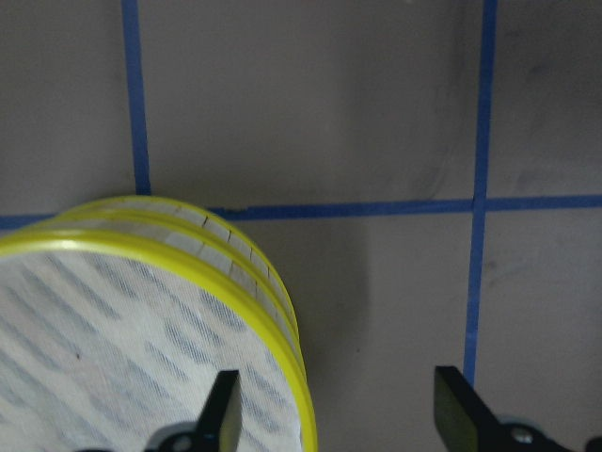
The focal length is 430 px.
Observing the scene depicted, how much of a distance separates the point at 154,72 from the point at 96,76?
0.123 feet

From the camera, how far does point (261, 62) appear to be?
29.2 centimetres

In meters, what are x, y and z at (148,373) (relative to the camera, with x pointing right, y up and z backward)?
(-0.085, -0.081, -0.234)

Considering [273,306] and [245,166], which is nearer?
[273,306]

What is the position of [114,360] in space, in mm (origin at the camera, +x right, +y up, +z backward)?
(-102, -73, -231)

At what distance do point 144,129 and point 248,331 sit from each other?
0.510 ft

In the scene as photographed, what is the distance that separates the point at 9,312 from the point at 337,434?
0.25 metres

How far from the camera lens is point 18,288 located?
0.22 meters

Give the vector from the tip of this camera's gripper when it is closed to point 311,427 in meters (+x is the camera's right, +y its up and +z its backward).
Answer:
(-0.008, -0.040, -0.054)

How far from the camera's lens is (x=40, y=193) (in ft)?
0.96

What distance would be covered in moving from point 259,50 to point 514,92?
0.18 m

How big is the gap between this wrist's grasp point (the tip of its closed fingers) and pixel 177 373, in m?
0.11

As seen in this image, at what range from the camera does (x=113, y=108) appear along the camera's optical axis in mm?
288

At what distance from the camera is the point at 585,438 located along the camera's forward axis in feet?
1.23

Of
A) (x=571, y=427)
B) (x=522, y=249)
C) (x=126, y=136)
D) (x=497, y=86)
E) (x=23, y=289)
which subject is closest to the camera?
(x=23, y=289)

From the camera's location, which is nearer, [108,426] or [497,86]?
[108,426]

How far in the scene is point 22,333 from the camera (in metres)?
0.22

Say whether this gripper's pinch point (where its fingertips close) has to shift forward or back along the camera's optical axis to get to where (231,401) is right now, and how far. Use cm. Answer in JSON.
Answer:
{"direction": "back", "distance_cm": 2.8}

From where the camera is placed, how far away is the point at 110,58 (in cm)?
28.2

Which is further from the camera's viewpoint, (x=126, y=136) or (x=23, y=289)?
(x=126, y=136)

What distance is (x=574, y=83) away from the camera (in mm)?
318

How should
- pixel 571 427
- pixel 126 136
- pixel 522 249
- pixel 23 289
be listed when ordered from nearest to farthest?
1. pixel 23 289
2. pixel 126 136
3. pixel 522 249
4. pixel 571 427

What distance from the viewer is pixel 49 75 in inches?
11.02

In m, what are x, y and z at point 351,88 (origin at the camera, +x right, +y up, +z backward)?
(0.031, 0.094, -0.302)

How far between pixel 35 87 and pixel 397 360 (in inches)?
12.68

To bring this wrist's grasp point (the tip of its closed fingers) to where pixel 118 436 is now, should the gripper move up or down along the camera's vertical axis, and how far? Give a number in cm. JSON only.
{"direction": "down", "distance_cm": 5.7}

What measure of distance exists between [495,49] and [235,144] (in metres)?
0.20
